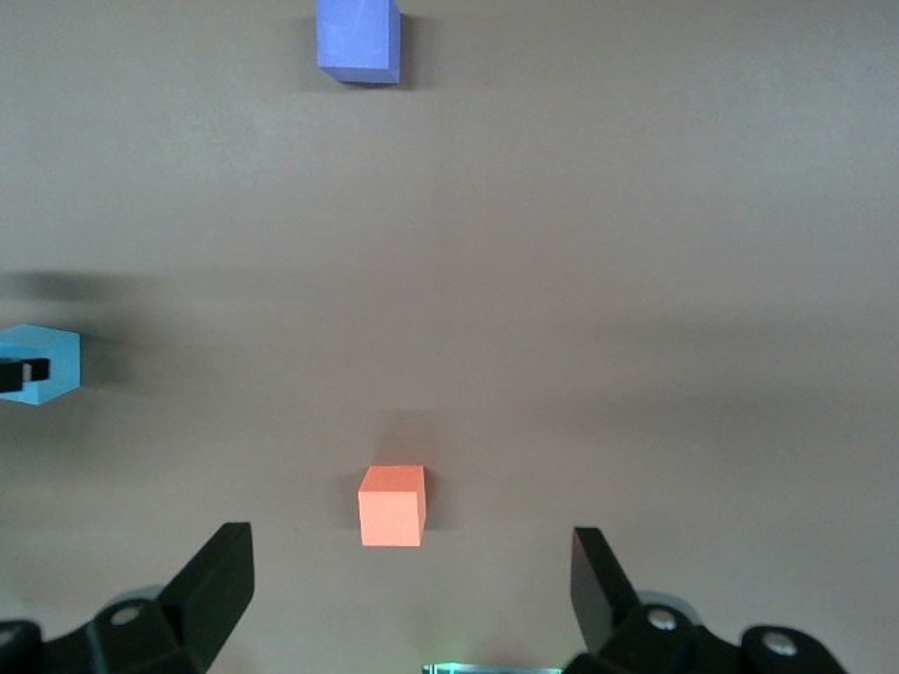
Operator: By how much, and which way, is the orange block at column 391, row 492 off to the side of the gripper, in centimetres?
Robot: 4.9 cm left.
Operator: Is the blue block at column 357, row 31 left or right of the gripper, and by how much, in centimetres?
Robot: 6.4 cm left.
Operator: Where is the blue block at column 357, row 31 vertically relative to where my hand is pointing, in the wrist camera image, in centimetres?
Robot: 27.7 cm up.
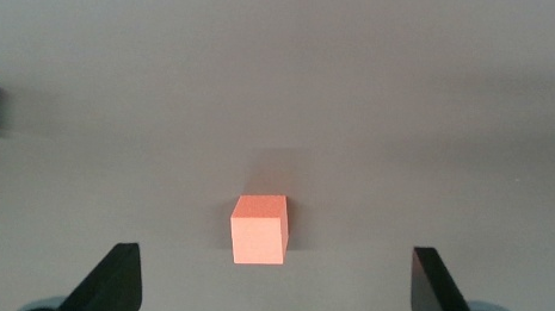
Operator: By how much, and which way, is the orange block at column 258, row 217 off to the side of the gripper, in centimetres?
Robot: 4.9 cm left.
